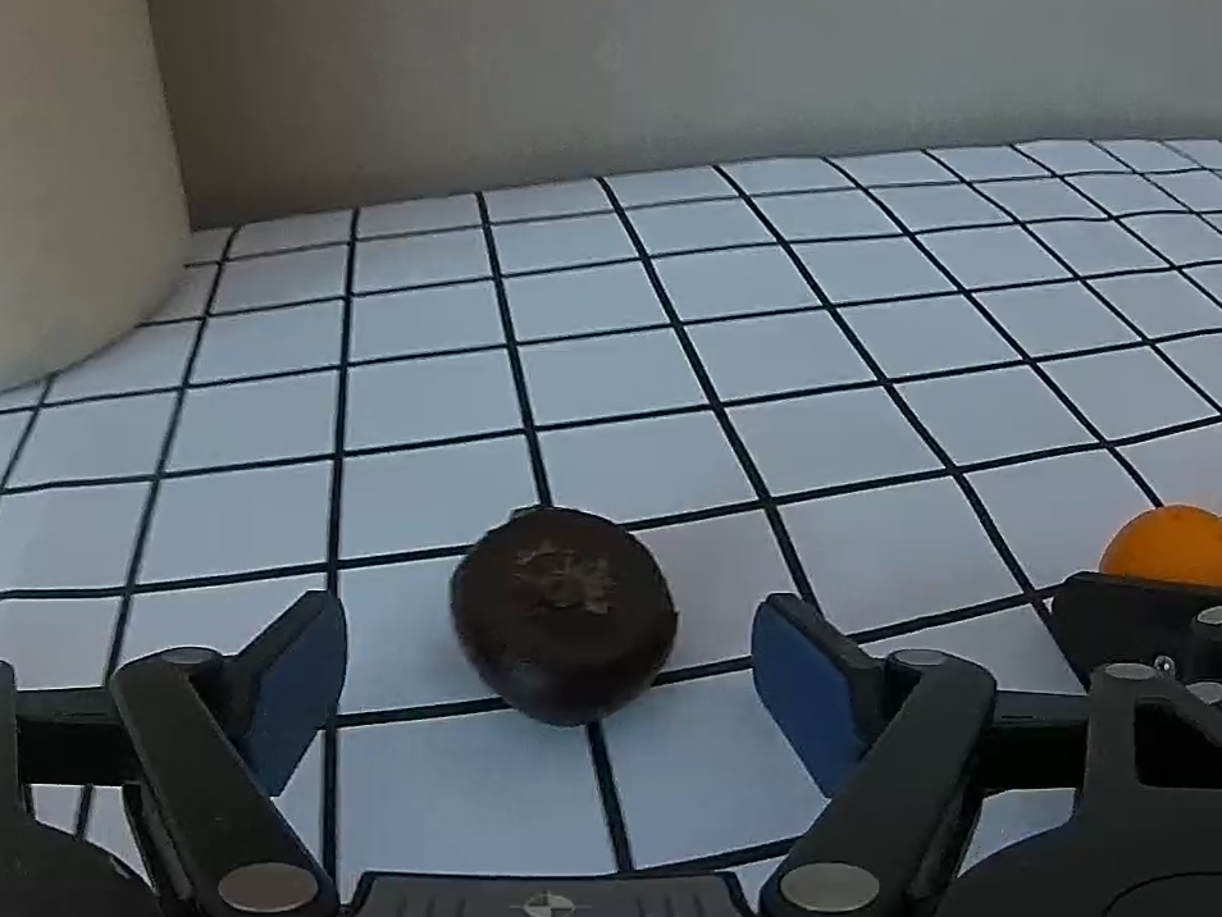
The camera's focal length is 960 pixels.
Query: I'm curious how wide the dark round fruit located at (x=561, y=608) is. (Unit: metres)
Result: 0.038 m
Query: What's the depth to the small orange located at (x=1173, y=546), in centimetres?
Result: 14.9 cm
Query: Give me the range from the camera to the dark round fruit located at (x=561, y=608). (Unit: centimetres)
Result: 15.5 cm
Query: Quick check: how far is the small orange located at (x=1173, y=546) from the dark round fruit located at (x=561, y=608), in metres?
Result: 0.114 m
